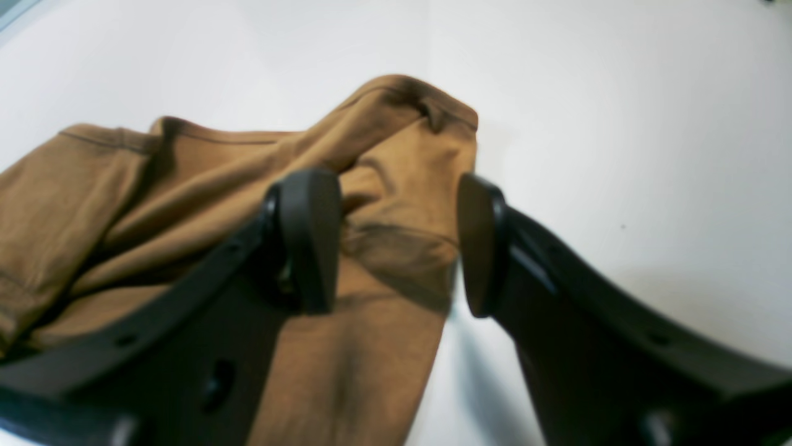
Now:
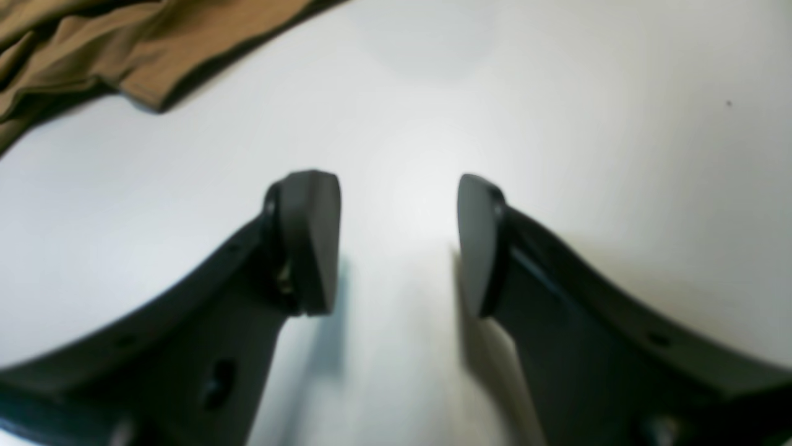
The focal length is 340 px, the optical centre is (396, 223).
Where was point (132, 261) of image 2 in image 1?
hidden
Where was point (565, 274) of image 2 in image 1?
on the gripper
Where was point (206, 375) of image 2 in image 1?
on the gripper
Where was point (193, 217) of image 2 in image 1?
hidden
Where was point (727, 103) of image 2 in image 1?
[622, 226]
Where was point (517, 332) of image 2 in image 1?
on the gripper
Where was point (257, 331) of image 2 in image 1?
on the gripper
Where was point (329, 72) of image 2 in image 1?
hidden
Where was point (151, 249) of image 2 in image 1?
hidden
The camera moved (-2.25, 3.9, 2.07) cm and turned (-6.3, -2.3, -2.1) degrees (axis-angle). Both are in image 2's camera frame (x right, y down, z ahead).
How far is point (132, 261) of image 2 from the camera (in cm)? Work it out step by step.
In image 1: hidden, so can't triangulate
Estimated depth ≈ 14.5 cm
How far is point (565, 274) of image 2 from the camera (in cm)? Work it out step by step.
In image 1: it moves with the camera, so can't triangulate
Estimated depth ≈ 6.7 cm
